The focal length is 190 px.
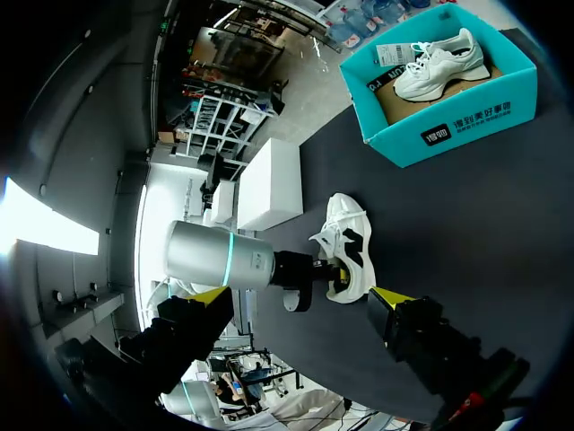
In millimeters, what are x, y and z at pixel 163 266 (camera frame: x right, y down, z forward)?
(-216, 71, 234)

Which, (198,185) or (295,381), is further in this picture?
(198,185)

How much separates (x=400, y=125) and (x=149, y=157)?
543.9 cm

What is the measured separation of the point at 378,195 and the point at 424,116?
25.3cm

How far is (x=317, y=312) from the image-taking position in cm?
58.5

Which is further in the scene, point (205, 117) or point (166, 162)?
point (166, 162)

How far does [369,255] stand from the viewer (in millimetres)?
452

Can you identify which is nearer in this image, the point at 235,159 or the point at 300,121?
the point at 300,121

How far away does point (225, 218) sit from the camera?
5.576 feet

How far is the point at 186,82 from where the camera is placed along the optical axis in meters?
2.05

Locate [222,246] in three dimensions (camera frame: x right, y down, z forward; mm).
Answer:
(-120, 39, 272)

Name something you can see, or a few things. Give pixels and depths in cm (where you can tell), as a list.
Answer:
- shoe (346,238): 43.1 cm
- shoebox (457,118)

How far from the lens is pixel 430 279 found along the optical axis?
1.029ft

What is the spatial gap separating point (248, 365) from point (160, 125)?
18.834 ft

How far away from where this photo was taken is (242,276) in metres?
0.28

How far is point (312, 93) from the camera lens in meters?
2.14

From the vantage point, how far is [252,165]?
83.4cm

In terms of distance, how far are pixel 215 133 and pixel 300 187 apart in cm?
394.1
